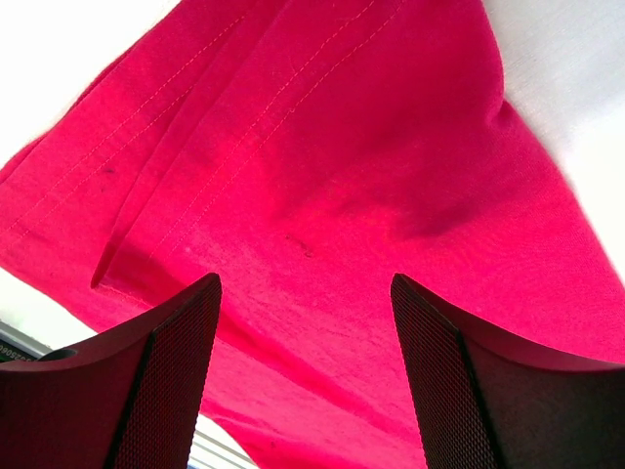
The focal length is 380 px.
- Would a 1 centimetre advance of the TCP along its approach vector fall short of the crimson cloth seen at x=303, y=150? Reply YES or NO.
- YES.
